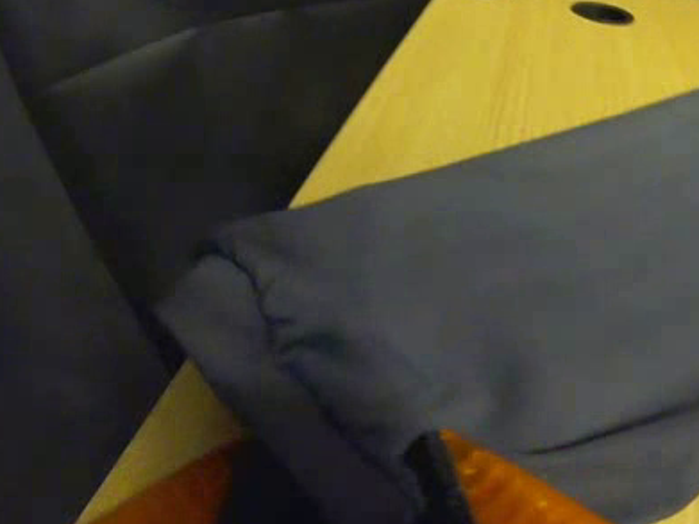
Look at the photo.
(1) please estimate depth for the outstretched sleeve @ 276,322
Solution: About 16.3 centimeters
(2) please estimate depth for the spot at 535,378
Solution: About 15.2 centimeters
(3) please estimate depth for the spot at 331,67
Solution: About 50.1 centimeters
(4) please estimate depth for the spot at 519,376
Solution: About 15.3 centimeters
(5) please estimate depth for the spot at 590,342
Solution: About 15.9 centimeters
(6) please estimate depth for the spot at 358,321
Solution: About 16.1 centimeters
